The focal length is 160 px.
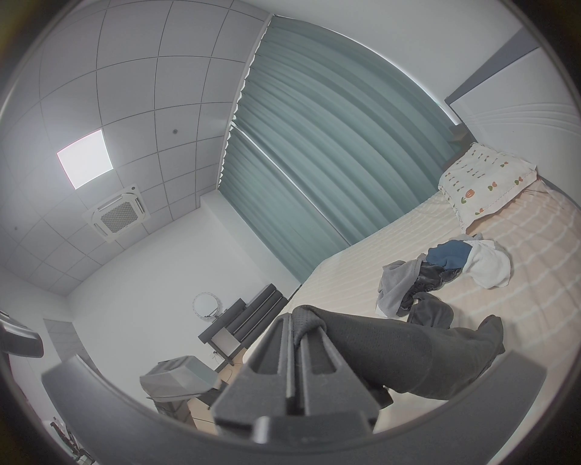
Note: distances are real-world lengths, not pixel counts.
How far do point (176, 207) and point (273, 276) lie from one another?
2437 millimetres

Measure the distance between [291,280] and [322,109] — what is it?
2938 millimetres

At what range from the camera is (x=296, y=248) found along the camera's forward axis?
2.736m

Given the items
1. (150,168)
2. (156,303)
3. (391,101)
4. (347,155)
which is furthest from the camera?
(156,303)

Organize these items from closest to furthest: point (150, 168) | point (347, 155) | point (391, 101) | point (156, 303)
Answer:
point (391, 101) < point (347, 155) < point (150, 168) < point (156, 303)

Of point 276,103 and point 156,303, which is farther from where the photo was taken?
point 156,303

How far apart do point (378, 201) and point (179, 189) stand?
3134 mm

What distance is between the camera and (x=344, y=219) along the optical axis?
186.6 centimetres

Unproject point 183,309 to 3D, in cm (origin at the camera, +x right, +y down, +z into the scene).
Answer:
(-198.8, 143.7, 240.8)

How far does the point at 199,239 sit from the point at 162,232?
85.9cm

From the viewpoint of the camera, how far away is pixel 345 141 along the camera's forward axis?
139.7 centimetres

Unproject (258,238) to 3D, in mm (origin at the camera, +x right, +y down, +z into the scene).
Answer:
(-671, 115, 3278)

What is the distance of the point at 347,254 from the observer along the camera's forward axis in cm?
150.0

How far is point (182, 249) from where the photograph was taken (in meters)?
2.856

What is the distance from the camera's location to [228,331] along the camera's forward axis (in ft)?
7.578

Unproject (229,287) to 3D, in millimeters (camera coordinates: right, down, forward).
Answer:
(-1212, 1090, 2928)

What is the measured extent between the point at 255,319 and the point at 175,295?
161.4 cm

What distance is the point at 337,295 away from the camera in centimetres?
96.6

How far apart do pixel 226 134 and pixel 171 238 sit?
2362 mm

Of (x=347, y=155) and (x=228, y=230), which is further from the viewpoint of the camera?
(x=228, y=230)

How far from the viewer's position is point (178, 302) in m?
2.418

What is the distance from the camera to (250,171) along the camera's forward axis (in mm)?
2448

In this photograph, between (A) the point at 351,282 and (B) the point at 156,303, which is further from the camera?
(B) the point at 156,303
